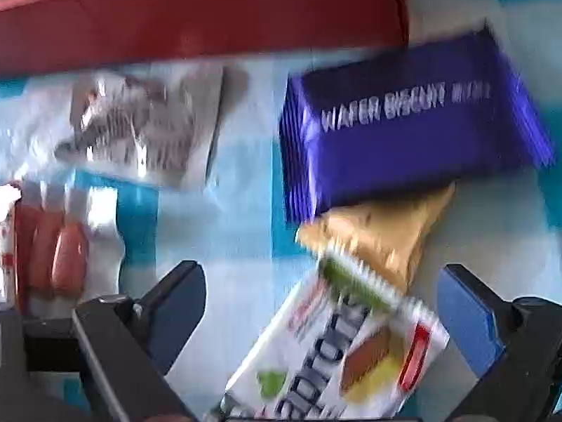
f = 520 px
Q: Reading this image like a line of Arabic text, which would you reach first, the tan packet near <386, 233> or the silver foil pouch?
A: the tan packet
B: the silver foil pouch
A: A
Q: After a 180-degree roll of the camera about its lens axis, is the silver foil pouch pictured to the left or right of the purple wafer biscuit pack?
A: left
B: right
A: B
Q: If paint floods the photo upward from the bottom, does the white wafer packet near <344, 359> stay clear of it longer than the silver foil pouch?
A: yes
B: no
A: B
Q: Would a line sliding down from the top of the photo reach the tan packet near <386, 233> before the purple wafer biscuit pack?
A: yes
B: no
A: B
